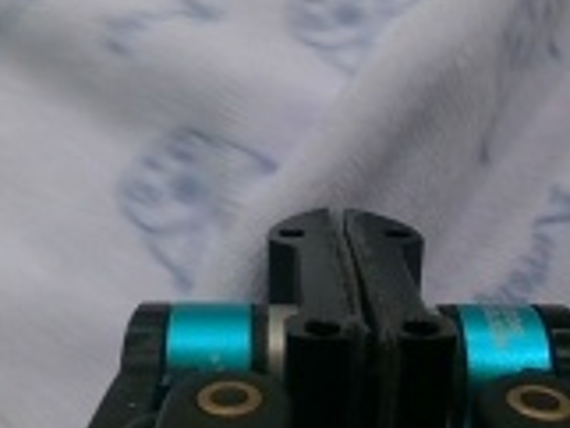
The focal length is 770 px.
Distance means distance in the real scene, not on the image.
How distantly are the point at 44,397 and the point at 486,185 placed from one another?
0.258 feet

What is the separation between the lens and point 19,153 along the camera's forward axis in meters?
0.13

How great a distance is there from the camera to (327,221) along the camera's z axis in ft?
0.35

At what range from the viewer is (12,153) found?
13.4cm

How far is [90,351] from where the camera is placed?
11.9 centimetres

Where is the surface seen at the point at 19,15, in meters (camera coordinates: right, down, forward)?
(-0.053, -0.039, 0.153)

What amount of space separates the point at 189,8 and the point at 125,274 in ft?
0.22

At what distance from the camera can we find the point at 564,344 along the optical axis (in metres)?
0.08

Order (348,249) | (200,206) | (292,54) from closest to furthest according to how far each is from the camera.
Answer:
(348,249)
(200,206)
(292,54)

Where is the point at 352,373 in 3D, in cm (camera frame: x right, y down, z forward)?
(0.7, 1.6, 7.9)

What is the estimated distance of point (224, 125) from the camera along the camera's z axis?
0.14m

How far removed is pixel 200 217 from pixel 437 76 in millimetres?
47

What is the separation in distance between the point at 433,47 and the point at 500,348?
7.0 cm

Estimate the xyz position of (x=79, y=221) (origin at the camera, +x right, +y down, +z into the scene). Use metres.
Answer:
(-0.033, 0.001, 0.122)

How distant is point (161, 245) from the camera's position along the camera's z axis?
0.389 feet

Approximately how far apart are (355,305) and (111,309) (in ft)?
0.14

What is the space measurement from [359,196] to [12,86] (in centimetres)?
7.1

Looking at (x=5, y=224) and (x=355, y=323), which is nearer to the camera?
(x=355, y=323)

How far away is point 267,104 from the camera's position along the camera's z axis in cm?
13.7

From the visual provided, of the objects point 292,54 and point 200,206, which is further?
point 292,54

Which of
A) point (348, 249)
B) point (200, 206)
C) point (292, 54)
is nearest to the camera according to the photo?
point (348, 249)

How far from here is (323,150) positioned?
12.4 centimetres

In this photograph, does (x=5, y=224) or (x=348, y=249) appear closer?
(x=348, y=249)
